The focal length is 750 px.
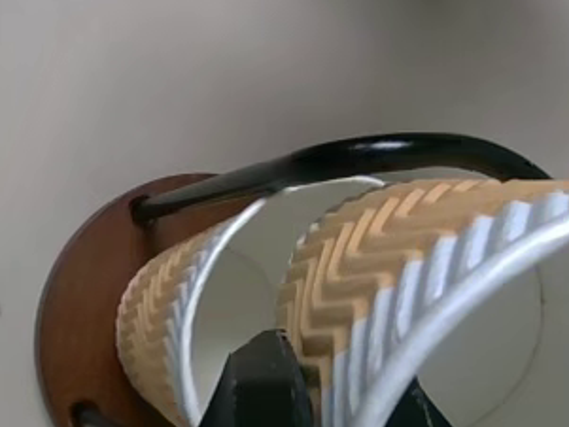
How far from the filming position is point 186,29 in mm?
251

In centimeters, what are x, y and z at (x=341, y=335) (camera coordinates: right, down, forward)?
(0.6, 1.2, 7.4)

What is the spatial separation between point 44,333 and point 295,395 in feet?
0.517

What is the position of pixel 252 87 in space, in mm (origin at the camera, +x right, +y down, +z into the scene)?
(-11, -43, 262)

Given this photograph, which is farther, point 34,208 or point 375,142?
point 34,208

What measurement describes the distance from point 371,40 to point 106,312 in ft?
0.480

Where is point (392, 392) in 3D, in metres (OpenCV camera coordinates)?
(0.009, 0.016, 0.065)

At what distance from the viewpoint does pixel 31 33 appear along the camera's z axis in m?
0.225

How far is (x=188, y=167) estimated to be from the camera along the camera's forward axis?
24.6 cm

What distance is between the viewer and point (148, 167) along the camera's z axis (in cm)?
23.9

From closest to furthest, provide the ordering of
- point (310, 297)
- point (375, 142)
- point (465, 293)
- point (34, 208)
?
point (465, 293) → point (310, 297) → point (375, 142) → point (34, 208)

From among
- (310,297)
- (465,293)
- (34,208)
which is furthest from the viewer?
(34,208)

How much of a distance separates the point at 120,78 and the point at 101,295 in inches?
2.77

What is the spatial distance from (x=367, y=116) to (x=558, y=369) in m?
0.169

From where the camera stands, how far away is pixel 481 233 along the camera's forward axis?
0.067 m

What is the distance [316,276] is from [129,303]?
0.123 m

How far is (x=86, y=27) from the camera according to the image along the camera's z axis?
9.20 inches

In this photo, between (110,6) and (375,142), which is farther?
(110,6)

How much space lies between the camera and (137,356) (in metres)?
0.194

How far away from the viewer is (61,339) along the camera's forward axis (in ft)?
0.697

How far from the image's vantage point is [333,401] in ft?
0.230
